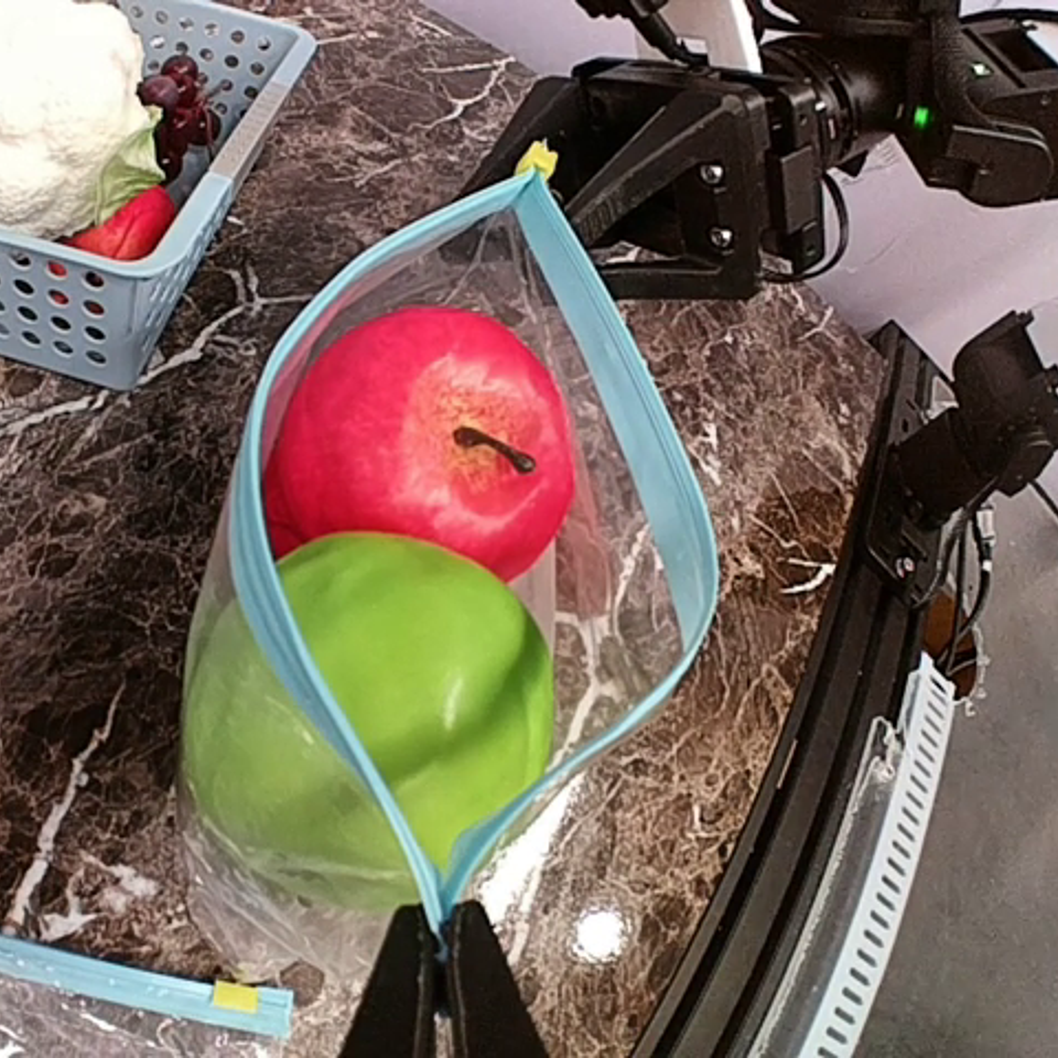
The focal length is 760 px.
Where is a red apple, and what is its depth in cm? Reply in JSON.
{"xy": [426, 428], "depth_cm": 16.8}
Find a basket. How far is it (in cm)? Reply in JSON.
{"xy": [38, 303], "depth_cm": 24.8}
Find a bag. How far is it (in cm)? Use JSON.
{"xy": [333, 810], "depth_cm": 11.5}
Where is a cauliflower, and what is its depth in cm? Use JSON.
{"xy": [18, 109], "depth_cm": 19.2}
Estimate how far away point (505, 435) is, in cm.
17.5
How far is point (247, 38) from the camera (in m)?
0.33
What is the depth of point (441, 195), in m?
0.43
